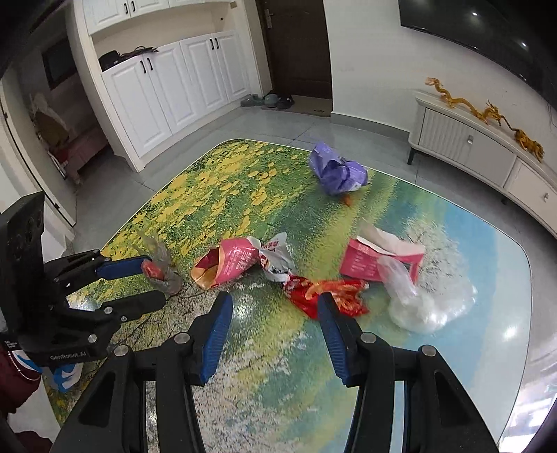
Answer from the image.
Which sits in front relative to the camera, the spot at (229, 310) or the grey-brown twisted bag near (164, 270)? The spot at (229, 310) is closer to the camera.
Which sits in front relative to the camera, the spot at (156, 85) or the red foil wrapper near (348, 297)? The red foil wrapper near (348, 297) is closer to the camera.
Which sits in front relative to the camera, the spot at (394, 108) or the spot at (190, 214)? The spot at (190, 214) is closer to the camera.
Which sits in front relative to the camera, the spot at (376, 184) or the spot at (378, 249)? The spot at (378, 249) is closer to the camera.
Say whether the spot at (236, 124) is located less than 2 m from the camera that shot this. Answer yes or no. Yes
Give an estimate of the distance between the red foil wrapper near (348, 297) and the grey-brown twisted bag near (164, 270). Looks like 0.157 m.
